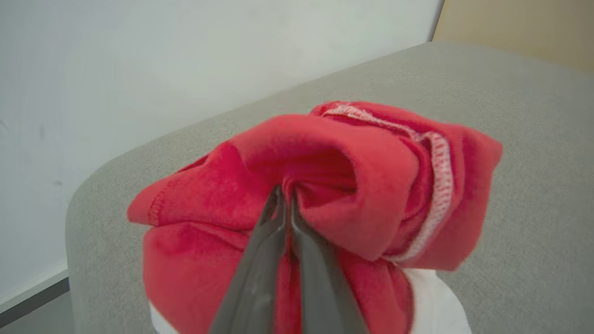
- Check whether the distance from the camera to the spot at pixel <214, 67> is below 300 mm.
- No
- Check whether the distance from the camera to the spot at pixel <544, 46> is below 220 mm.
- No
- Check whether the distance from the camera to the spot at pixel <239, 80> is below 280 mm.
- No
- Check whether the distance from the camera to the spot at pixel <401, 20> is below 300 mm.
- No
